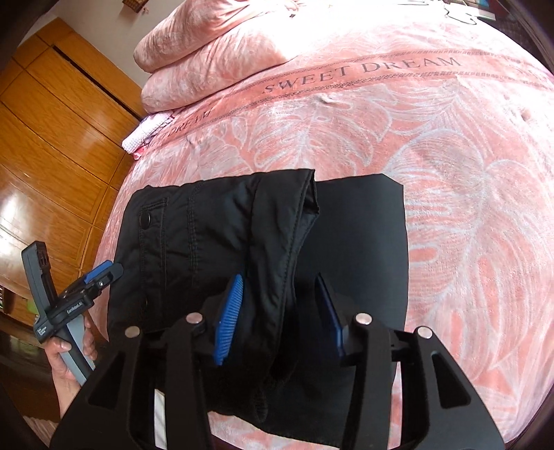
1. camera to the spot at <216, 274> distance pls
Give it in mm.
~150 mm
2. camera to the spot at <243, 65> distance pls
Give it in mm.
~435 mm
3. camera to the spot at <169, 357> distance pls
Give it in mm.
~53 mm
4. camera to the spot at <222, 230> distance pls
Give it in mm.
~154 mm
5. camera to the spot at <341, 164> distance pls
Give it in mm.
~224 mm
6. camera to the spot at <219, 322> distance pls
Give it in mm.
~78 mm
